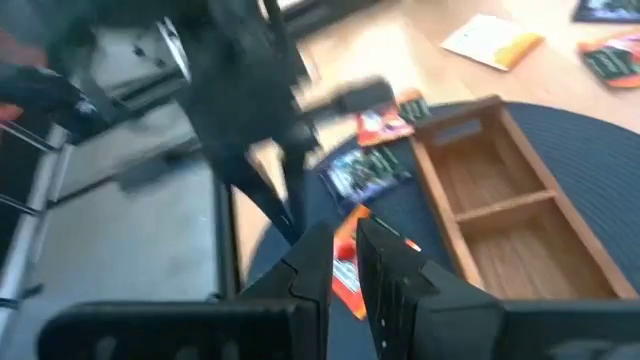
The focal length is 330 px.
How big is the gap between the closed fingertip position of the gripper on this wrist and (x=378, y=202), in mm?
207

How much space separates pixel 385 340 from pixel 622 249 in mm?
246

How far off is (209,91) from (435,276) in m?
0.136

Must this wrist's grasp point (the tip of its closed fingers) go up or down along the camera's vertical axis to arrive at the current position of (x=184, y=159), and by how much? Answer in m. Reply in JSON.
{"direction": "up", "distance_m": 0.032}

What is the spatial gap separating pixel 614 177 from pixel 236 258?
34.0 cm

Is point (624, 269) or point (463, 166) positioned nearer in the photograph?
point (624, 269)

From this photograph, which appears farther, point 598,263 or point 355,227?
point 355,227

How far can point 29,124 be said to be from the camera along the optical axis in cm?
213.9

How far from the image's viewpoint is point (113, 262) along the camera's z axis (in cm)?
152.4

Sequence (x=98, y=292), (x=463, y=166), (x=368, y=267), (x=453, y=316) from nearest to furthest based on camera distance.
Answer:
1. (x=453, y=316)
2. (x=368, y=267)
3. (x=463, y=166)
4. (x=98, y=292)

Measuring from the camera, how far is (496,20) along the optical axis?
1.236ft

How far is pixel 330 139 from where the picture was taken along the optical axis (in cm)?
37.1

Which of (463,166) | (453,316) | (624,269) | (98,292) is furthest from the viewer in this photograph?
(98,292)

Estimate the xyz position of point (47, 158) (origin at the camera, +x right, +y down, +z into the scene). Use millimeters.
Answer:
(-1824, -149, 2146)

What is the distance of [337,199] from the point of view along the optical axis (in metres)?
0.325

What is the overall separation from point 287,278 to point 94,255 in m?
1.925

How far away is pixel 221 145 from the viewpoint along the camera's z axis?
18.2cm

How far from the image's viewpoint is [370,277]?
92 mm

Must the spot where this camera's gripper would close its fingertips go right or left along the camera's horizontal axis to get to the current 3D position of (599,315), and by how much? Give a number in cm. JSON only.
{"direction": "right", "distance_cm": 2.0}

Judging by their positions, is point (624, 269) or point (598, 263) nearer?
point (598, 263)

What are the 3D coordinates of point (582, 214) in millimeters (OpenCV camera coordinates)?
(202, 26, 247)

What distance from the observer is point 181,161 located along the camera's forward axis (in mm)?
206

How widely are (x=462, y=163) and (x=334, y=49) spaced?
26.0 cm

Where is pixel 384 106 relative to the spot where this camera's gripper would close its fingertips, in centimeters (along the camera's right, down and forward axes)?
(3.1, -6.6, 9.7)

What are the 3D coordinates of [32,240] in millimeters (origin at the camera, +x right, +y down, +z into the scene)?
(-1618, 336, 1806)

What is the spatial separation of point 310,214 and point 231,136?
0.168 meters

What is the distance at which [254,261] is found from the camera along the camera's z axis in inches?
12.75
